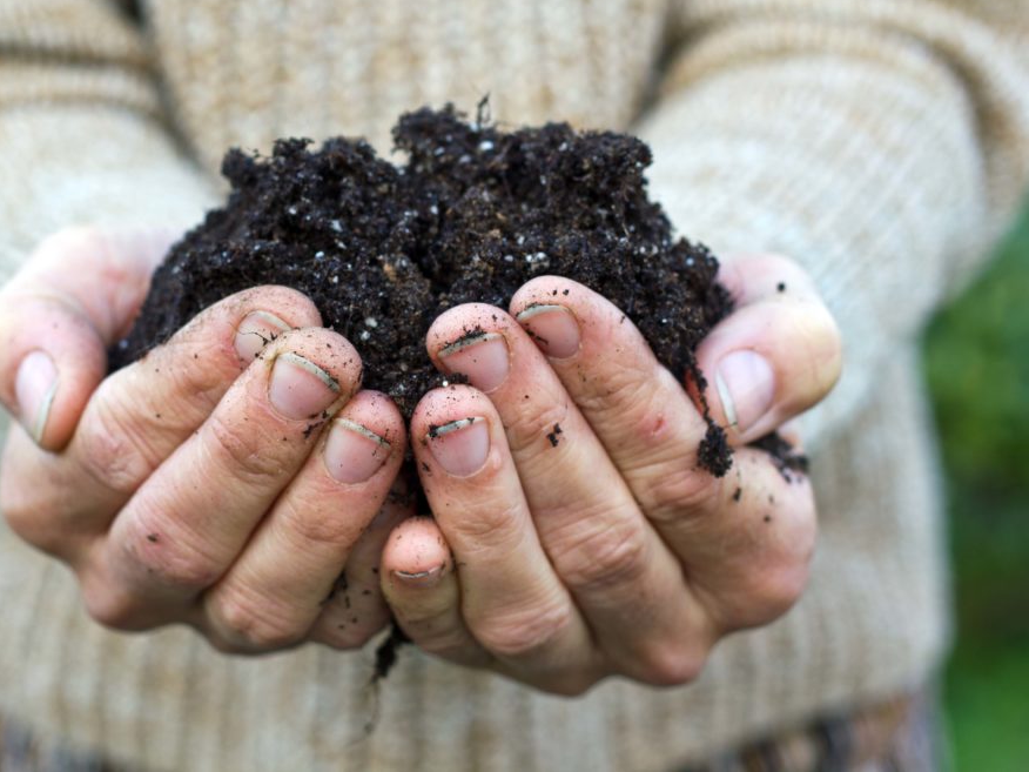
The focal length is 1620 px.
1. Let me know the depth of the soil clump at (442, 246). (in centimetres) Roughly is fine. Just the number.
35
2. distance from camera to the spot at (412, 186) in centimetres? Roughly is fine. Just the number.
36
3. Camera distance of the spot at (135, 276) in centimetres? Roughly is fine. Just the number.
38
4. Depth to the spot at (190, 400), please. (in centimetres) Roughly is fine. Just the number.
33
